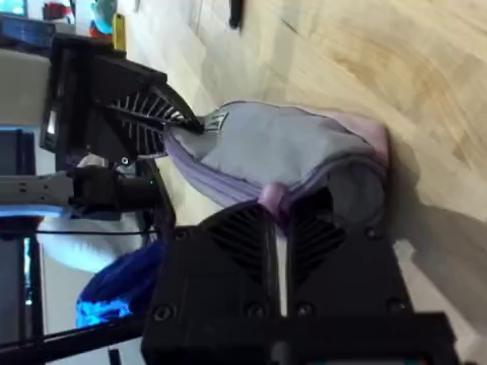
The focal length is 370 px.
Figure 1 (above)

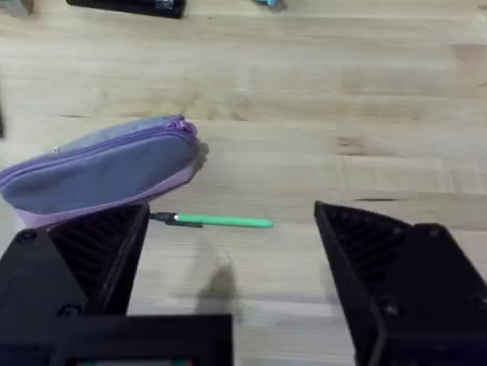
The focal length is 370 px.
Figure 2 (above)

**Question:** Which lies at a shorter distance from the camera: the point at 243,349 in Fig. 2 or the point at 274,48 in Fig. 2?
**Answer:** The point at 243,349 in Fig. 2.

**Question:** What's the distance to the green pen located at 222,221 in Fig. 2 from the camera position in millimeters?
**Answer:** 437mm.

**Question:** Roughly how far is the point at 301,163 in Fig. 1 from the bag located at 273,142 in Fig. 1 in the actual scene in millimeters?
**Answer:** 30mm.

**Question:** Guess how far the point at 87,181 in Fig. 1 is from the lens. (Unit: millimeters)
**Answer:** 639mm.

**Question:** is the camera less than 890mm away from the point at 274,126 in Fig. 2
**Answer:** Yep.

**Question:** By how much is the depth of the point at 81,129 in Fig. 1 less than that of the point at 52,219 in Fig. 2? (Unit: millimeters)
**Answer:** 78mm.

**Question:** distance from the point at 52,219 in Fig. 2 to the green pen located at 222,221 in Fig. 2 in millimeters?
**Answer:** 198mm.

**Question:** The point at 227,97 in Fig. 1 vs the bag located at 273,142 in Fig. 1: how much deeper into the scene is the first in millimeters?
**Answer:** 198mm.

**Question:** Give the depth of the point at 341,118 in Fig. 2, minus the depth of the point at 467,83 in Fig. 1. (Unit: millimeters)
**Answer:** 320mm.

